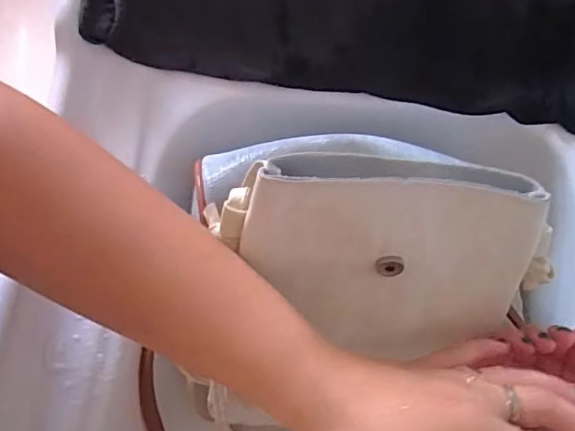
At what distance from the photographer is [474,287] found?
0.927ft

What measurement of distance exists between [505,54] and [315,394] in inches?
10.36

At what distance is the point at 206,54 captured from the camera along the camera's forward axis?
37.2cm

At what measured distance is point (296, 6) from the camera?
35.9 centimetres

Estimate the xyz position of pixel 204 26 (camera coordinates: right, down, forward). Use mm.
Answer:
(-57, -131, 369)

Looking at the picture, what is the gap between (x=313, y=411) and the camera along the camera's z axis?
0.715 feet

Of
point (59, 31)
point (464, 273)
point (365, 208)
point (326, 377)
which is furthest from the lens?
point (59, 31)

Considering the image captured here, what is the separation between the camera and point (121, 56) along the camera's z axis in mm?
367

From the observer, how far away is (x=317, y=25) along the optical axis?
36.1 centimetres

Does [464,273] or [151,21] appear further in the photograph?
[151,21]

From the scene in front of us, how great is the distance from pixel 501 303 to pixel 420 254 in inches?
2.58

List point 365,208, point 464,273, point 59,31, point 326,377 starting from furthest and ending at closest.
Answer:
1. point 59,31
2. point 464,273
3. point 365,208
4. point 326,377

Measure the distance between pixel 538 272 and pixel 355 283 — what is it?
0.102 metres

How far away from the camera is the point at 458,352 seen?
0.279 metres

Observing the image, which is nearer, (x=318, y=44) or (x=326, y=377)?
(x=326, y=377)

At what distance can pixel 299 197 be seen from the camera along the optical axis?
0.780 ft

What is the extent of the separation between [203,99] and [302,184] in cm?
16.5

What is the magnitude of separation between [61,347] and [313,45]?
0.814 feet

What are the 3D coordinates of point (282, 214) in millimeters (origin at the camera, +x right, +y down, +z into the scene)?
(-2, -1, 245)

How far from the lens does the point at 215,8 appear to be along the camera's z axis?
36.5 centimetres

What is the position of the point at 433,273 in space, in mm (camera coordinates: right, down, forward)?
(78, 31, 277)

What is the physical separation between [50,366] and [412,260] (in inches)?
8.26
